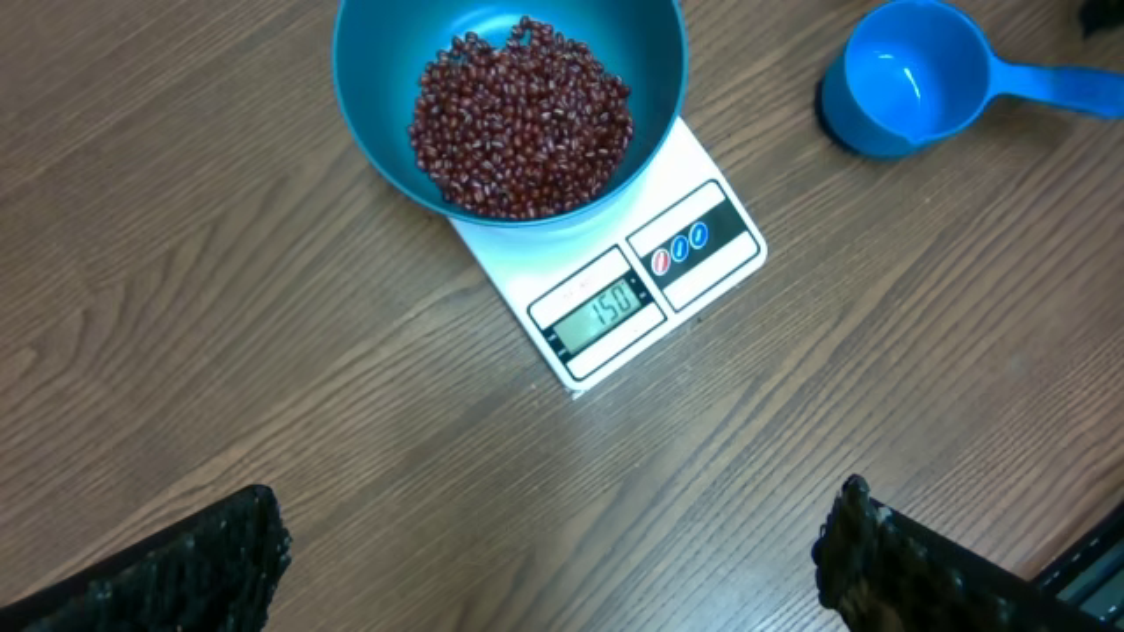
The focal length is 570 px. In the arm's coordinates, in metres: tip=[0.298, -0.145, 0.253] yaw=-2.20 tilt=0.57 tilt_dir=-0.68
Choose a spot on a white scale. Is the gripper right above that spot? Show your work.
White scale: pixel (606, 278)
Where the gripper would land: (547, 419)
Gap right in the image ≈ 0.035 m
Gap up in the image ≈ 0.085 m
Image right, in the arm's axes = (cos(yaw), sin(yaw)) = (cos(-2.20), sin(-2.20)) = (-0.589, -0.808)
Image up, in the arm's axes = (-sin(yaw), cos(yaw)) = (0.808, -0.589)
Move = gap right × image right + gap up × image up = 0.035 × (-0.589, -0.808) + 0.085 × (0.808, -0.589) = (0.048, -0.078) m
Goal = tip + move = (0.298, -0.145) + (0.048, -0.078) = (0.346, -0.223) m
Length of the move = √(0.048² + (-0.078)²) = 0.092 m
Lined up (within 0.02 m)? 0.092 ≥ 0.02, so no
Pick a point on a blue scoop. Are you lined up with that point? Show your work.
Blue scoop: pixel (919, 76)
Where the gripper would land: (547, 419)
Gap right in the image ≈ 0.243 m
Gap up in the image ≈ 0.227 m
Image right, in the arm's axes = (cos(yaw), sin(yaw)) = (cos(-2.20), sin(-2.20)) = (-0.589, -0.808)
Image up, in the arm's axes = (-sin(yaw), cos(yaw)) = (0.808, -0.589)
Move = gap right × image right + gap up × image up = 0.243 × (-0.589, -0.808) + 0.227 × (0.808, -0.589) = (0.040, -0.330) m
Goal = tip + move = (0.298, -0.145) + (0.040, -0.330) = (0.338, -0.475) m
Length of the move = √(0.040² + (-0.330)²) = 0.332 m
Lined up (within 0.02 m)? 0.332 ≥ 0.02, so no
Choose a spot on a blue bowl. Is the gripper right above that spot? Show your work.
Blue bowl: pixel (392, 32)
Where the gripper would land: (547, 419)
Gap right in the image ≈ -0.086 m
Gap up in the image ≈ 0.207 m
Image right, in the arm's axes = (cos(yaw), sin(yaw)) = (cos(-2.20), sin(-2.20)) = (-0.589, -0.808)
Image up, in the arm's axes = (-sin(yaw), cos(yaw)) = (0.808, -0.589)
Move = gap right × image right + gap up × image up = -0.086 × (-0.589, -0.808) + 0.207 × (0.808, -0.589) = (0.218, -0.052) m
Goal = tip + move = (0.298, -0.145) + (0.218, -0.052) = (0.516, -0.197) m
Length of the move = √(0.218² + (-0.052)²) = 0.224 m
Lined up (within 0.02 m)? 0.224 ≥ 0.02, so no
